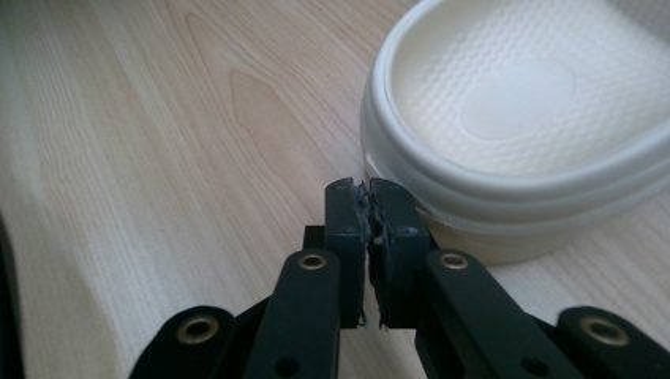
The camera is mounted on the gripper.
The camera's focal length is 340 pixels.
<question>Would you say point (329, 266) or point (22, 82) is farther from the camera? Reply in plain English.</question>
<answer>Of the pair point (329, 266) and point (22, 82), the one farther out is point (22, 82).</answer>
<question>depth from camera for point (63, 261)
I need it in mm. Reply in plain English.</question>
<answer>Seen from the camera, point (63, 261) lies at a depth of 142 mm.</answer>
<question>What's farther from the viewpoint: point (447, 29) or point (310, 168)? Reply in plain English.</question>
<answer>Of point (447, 29) and point (310, 168), the one sitting further away is point (310, 168).</answer>
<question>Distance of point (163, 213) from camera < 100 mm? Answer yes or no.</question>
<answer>no</answer>
